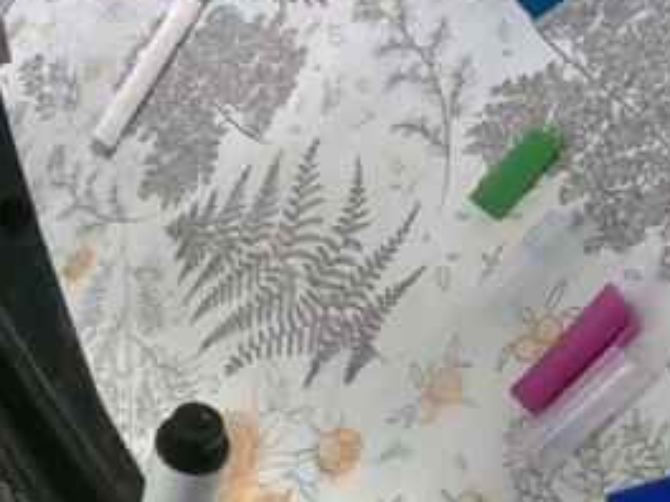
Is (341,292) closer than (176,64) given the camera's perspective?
Yes

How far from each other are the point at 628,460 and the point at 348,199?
164 millimetres

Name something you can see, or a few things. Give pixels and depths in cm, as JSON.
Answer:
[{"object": "small black plastic cap", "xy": [183, 439], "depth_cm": 13.7}]

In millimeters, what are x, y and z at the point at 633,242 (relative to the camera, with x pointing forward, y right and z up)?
(353, 85, 1)

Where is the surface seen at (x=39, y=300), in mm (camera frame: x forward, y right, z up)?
(190, -52, -8)

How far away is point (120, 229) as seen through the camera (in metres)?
0.540

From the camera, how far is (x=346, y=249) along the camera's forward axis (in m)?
0.430

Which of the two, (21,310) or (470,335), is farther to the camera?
(470,335)

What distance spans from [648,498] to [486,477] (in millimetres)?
57

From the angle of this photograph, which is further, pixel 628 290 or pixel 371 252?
pixel 371 252

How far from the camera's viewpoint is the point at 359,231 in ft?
1.412

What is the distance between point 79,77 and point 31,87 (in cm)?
6.0

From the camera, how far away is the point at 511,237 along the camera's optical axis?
15.13 inches

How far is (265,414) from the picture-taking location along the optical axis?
1.363 feet

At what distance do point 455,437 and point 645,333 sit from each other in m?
0.063

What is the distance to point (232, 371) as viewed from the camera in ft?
1.436

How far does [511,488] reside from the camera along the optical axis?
0.336 meters

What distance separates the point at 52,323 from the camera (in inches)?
7.45
